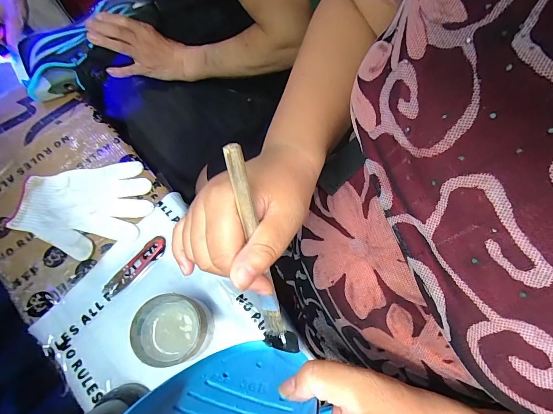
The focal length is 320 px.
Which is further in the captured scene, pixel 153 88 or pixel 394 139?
pixel 153 88

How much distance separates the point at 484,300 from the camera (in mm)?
156

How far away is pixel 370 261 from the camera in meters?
0.260

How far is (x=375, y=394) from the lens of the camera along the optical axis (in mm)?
186

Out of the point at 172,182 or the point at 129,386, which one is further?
the point at 172,182

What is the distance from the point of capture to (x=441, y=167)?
170 millimetres

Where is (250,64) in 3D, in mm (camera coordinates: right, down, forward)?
(-42, -246, 560)

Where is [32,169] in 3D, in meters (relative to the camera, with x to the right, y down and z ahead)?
(-0.381, -0.058, 0.532)

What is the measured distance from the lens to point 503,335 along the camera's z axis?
15.0cm

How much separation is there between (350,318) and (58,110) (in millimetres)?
595

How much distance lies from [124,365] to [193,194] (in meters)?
0.351

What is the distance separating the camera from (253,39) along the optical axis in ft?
1.743

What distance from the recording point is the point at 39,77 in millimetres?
556

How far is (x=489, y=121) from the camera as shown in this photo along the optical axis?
0.154 metres

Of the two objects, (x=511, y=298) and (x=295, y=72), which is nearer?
(x=511, y=298)

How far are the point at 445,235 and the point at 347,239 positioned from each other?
0.359ft

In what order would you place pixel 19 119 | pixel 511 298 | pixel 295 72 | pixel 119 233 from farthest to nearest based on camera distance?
pixel 19 119
pixel 119 233
pixel 295 72
pixel 511 298

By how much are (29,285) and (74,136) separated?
241 mm

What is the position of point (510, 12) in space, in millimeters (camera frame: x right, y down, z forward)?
(121, -100, 157)

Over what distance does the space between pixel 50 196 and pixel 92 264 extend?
130 millimetres

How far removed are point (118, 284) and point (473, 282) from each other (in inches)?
17.27

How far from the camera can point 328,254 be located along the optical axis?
294 millimetres

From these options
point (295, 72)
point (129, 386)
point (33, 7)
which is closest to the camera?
point (295, 72)
